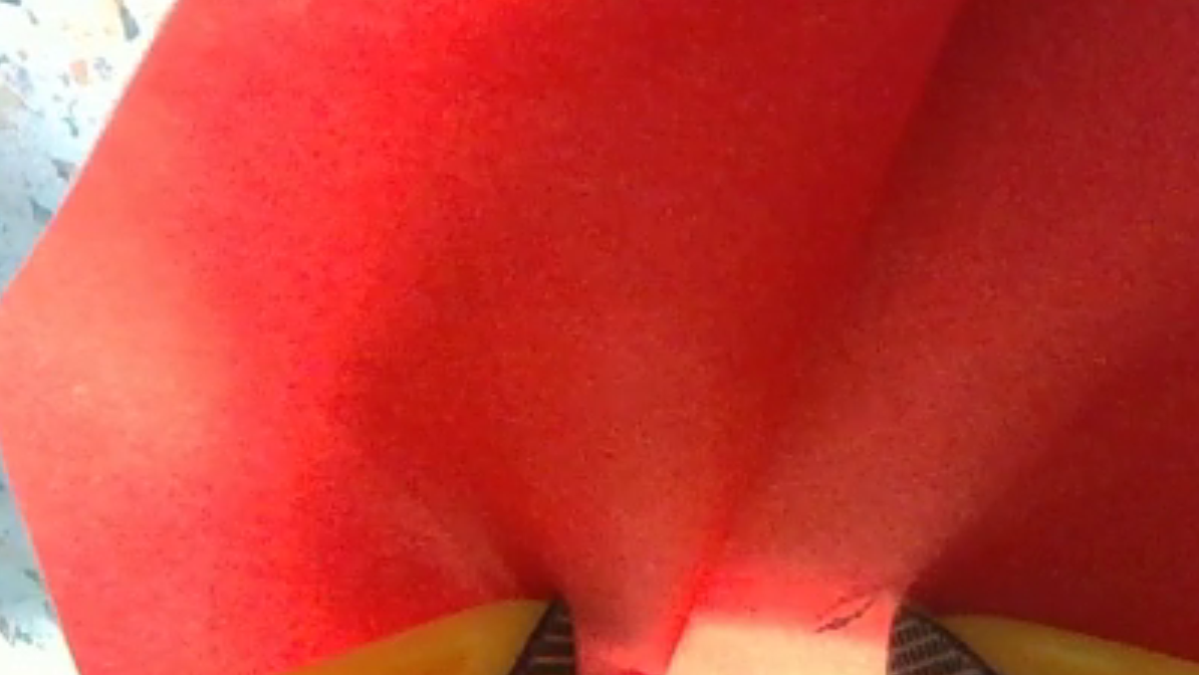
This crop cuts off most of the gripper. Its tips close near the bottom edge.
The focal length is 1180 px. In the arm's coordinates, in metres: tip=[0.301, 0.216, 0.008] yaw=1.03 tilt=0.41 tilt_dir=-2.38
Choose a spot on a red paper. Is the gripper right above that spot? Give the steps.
Red paper: pixel (769, 131)
Going straight down, the gripper lands at: (762, 644)
Offset right in the picture ≈ 0.002 m
Offset up in the picture ≈ 0.044 m
Picture right, in the arm's axes = (cos(yaw), sin(yaw)) = (cos(1.03), sin(1.03)) = (0.515, 0.857)
Picture up, in the arm's axes = (-sin(yaw), cos(yaw)) = (-0.857, 0.515)
Move = offset right * picture right + offset up * picture up = 0.002 * (0.515, 0.857) + 0.044 * (-0.857, 0.515) = (-0.037, 0.024) m
New position = tip + move = (0.301, 0.216) + (-0.037, 0.024) = (0.264, 0.240) m
Length of the move = sqrt((-0.037)^2 + 0.024^2) = 0.044 m
Lined up (within 0.02 m)? 0.044 >= 0.02, so no
